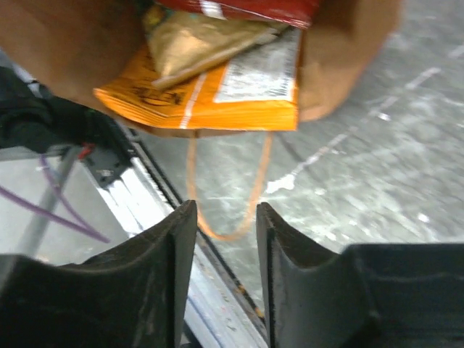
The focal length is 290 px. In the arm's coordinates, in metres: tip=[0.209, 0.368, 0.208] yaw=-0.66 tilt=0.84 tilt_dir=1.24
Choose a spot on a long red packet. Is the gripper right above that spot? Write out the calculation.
Long red packet: pixel (293, 12)
Spot straight below the gripper: (293, 169)
Gap right in the image ≈ 0.023 m
Gap up in the image ≈ 0.110 m
Image right, in the arm's axes = (cos(yaw), sin(yaw)) = (cos(-0.66), sin(-0.66)) = (0.790, -0.613)
Image up, in the arm's axes = (-sin(yaw), cos(yaw)) = (0.613, 0.790)
Move = gap right × image right + gap up × image up = 0.023 × (0.790, -0.613) + 0.110 × (0.613, 0.790) = (0.086, 0.073) m
Goal = tip + move = (0.209, 0.368) + (0.086, 0.073) = (0.295, 0.441) m
Length of the move = √(0.086² + 0.073²) = 0.113 m
Lined up (within 0.02 m)? 0.113 ≥ 0.02, so no
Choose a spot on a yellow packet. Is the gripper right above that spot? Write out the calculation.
Yellow packet: pixel (249, 93)
Spot straight below the gripper: (293, 169)
Gap right in the image ≈ -0.019 m
Gap up in the image ≈ 0.071 m
Image right, in the arm's axes = (cos(yaw), sin(yaw)) = (cos(-0.66), sin(-0.66)) = (0.790, -0.613)
Image up, in the arm's axes = (-sin(yaw), cos(yaw)) = (0.613, 0.790)
Move = gap right × image right + gap up × image up = -0.019 × (0.790, -0.613) + 0.071 × (0.613, 0.790) = (0.029, 0.068) m
Goal = tip + move = (0.209, 0.368) + (0.029, 0.068) = (0.238, 0.436) m
Length of the move = √(0.029² + 0.068²) = 0.074 m
Lined up (within 0.02 m)? 0.074 ≥ 0.02, so no
